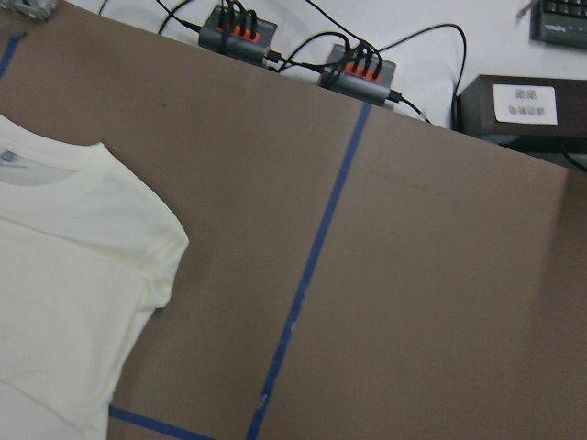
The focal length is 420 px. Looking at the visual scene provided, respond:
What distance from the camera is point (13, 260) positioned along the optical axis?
0.441 metres

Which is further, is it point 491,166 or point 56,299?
point 491,166

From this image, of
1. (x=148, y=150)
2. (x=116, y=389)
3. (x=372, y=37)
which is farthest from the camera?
(x=372, y=37)

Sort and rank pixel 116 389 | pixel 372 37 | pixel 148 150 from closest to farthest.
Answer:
pixel 116 389 → pixel 148 150 → pixel 372 37

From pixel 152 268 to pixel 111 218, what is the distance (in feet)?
0.230

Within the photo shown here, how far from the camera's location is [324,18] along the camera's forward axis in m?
0.613

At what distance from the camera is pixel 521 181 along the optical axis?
1.579 ft

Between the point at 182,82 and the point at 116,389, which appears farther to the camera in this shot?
the point at 182,82

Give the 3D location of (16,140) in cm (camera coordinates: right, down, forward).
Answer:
(-30.1, -8.5, 45.9)

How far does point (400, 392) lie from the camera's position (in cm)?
44.1

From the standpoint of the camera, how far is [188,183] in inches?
18.20

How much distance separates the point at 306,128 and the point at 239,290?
0.193 m

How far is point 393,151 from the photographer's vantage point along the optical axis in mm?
479

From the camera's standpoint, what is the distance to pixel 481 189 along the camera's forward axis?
478mm

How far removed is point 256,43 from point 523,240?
410 mm

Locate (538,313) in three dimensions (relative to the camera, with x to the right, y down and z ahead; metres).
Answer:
(0.266, 0.104, 0.461)

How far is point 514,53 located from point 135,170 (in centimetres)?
55.3

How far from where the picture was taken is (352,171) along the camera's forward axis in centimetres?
47.3

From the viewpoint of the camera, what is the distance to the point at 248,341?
441 mm

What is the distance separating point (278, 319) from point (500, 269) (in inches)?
9.80

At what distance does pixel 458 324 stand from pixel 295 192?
8.84 inches

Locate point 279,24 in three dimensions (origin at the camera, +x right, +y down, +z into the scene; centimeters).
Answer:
(-2.2, -27.9, 60.7)
